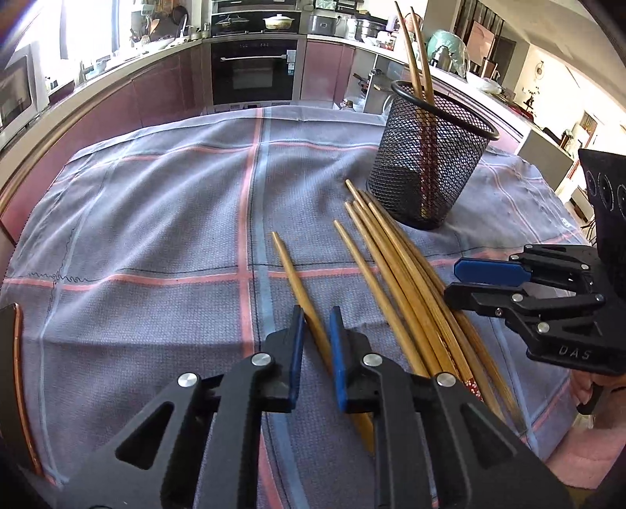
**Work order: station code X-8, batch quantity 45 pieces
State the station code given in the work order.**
The station code in the work order is X-8.

**I want to know how far pixel x=278, y=65 is from the oven @ x=254, y=74. Use centimeters. Answer in JSON.**
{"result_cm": 23.0}

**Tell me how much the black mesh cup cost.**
The photo doesn't show what the mesh cup cost, so I can't tell.

**Which sits further from the lens, pixel x=303, y=128 or pixel x=180, y=87? Answer in JSON.**
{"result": "pixel x=180, y=87"}

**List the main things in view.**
Chopsticks, black mesh cup, checked cloth, grippers, a hand, oven, cabinets, pots

**How far away from the viewer does the oven @ x=254, y=74 sit (centimeters)? Answer in JSON.**
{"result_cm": 168.9}

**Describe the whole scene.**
A table covered with a checked grey-blue cloth holds a pile of wooden chopsticks and a black mesh cup with a few more sticks standing in it. Black gripper jaws reach in from the bottom edge, and another gripper is at the right near a person's hand. Behind the table is a kitchen with purplish cabinets, a curved counter and a built-in oven.

